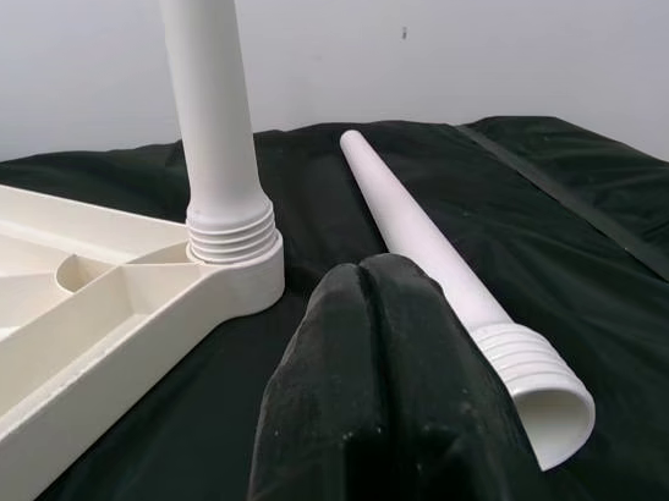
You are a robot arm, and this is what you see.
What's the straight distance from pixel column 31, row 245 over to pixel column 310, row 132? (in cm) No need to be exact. 29 cm
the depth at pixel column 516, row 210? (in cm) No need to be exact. 36 cm
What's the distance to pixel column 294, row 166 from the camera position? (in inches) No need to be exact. 18 in
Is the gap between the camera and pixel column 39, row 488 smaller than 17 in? yes
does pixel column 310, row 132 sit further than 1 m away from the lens no
